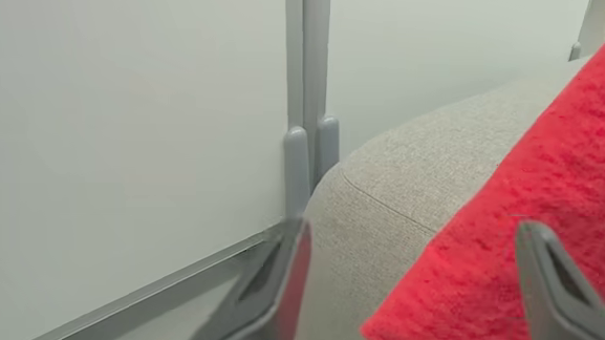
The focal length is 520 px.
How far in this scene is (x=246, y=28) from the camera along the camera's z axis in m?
0.672

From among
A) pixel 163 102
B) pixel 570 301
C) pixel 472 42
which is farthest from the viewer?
pixel 472 42

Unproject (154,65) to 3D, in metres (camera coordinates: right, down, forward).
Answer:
(-0.159, -0.115, 0.612)

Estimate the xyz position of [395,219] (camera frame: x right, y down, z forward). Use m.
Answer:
(0.080, 0.042, 0.426)

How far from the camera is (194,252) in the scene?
74.8cm

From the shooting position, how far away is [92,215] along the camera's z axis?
63.1 centimetres

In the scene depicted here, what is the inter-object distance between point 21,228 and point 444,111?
471 millimetres

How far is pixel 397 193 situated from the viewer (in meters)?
0.442

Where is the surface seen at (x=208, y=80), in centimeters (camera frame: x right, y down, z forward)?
(-11.1, -10.9, 66.3)

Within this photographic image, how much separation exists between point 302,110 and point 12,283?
0.422m

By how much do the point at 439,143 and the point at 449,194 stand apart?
82mm

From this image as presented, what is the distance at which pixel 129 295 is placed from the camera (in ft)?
2.313

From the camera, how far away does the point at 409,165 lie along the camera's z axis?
0.464 m

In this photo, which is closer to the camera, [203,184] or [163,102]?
[163,102]

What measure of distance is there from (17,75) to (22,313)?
269 mm

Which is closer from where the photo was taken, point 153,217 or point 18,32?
point 18,32

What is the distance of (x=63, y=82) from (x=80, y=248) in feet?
0.636

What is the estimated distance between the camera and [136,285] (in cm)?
70.6

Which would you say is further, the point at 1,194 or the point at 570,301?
the point at 1,194

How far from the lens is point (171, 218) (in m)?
0.702

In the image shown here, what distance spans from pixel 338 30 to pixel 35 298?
1.714ft

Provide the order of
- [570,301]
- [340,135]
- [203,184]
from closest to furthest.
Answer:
1. [570,301]
2. [203,184]
3. [340,135]

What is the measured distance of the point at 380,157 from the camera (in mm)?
487
